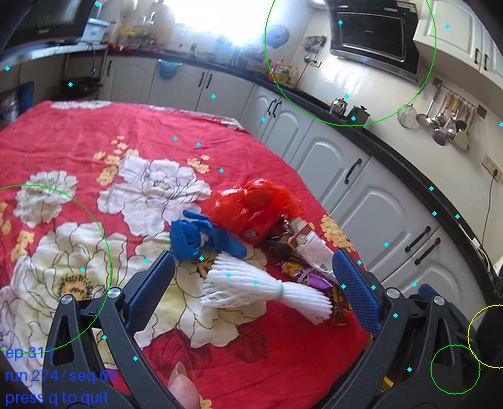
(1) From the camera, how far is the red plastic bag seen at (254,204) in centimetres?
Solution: 24
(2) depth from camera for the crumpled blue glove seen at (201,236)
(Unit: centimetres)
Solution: 21
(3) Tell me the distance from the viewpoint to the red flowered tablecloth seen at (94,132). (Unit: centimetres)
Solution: 29
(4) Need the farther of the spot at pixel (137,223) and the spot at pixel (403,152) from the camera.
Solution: spot at pixel (403,152)
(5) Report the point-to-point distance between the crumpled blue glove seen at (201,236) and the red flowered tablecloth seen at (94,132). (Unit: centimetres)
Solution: 34
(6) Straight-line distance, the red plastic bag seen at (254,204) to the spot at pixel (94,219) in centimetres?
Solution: 20
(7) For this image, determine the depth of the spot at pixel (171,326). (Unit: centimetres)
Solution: 14
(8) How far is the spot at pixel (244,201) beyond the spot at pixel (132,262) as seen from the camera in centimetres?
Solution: 8
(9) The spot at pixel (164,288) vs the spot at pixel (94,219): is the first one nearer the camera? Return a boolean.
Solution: True
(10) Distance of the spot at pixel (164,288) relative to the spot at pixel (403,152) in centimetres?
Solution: 139
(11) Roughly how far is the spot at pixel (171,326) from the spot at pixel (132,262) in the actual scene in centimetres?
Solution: 8
